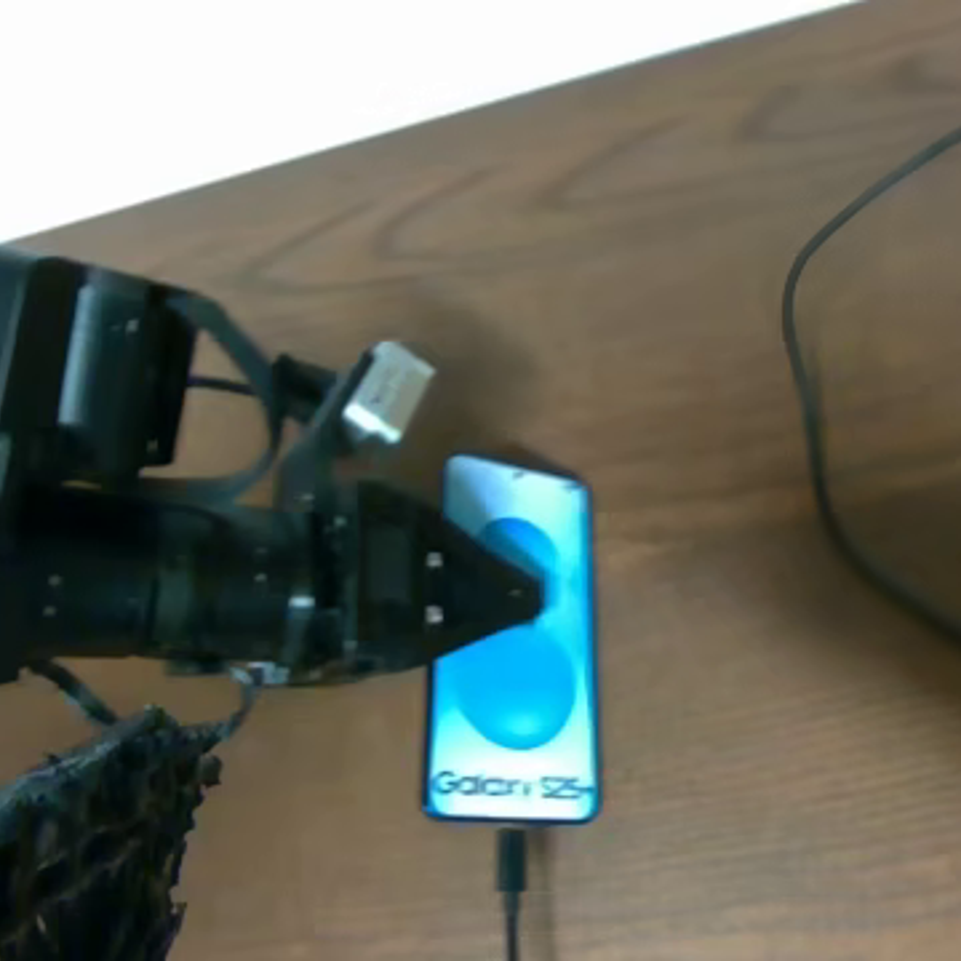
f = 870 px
- Moving forward 100 mm along where it's aimed, does the hand stay short of the phone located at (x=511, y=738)? Yes or no?
- yes
- Relative to the gripper, is the phone on the left? Yes or no?
- yes
